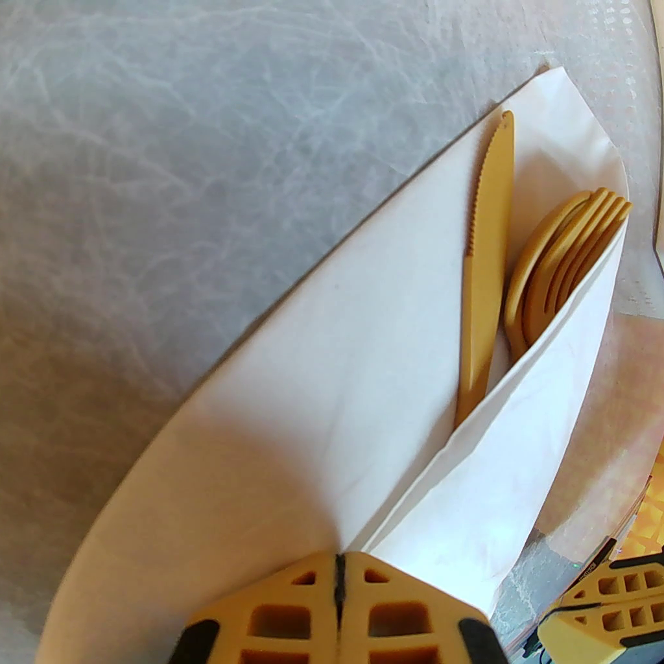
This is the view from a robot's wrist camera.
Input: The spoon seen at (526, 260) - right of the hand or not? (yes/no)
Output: Yes.
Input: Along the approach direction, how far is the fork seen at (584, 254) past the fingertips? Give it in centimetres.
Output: 3.2 cm along the approach axis.
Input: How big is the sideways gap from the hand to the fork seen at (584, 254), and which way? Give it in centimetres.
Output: I'd say 7.3 cm to the right.
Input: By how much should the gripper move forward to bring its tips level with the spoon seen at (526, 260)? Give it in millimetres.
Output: Looks like 30 mm.
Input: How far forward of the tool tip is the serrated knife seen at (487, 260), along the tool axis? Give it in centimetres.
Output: Approx. 2.6 cm.
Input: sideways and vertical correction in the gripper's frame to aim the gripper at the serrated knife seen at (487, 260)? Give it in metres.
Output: Go 0.042 m to the right and 0.058 m up.
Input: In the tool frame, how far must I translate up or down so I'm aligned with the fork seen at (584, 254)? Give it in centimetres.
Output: The up/down offset of the fork seen at (584, 254) from the tool axis, in the tool frame, is 6.0 cm up.
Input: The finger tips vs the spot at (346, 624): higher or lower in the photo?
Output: The finger tips are higher in the photo.
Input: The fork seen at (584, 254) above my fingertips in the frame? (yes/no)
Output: Yes.
